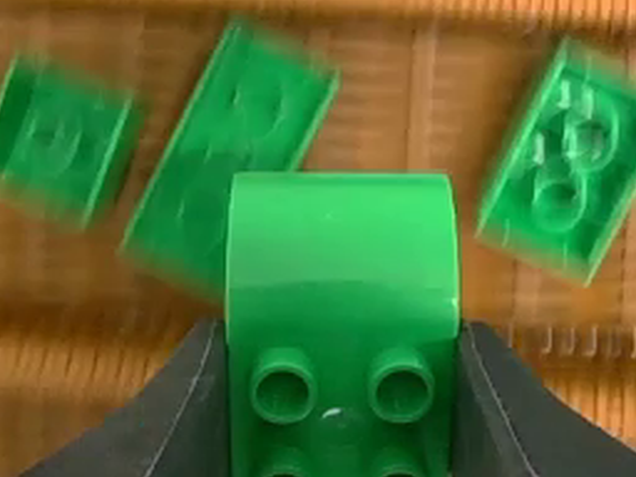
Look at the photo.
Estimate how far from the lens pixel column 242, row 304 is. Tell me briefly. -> Pixel column 242, row 304 sits about 0.134 meters away.
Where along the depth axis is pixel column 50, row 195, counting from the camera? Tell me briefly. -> Close to 0.242 meters.
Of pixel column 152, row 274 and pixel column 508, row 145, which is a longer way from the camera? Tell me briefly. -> Pixel column 152, row 274 is the farther one.
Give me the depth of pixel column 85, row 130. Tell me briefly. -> Roughly 0.243 meters from the viewpoint.
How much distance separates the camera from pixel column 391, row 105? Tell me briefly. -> The camera is 0.256 meters from pixel column 391, row 105.
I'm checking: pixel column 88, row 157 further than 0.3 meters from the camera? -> no
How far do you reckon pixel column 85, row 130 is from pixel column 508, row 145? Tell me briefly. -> Looks like 0.104 meters.
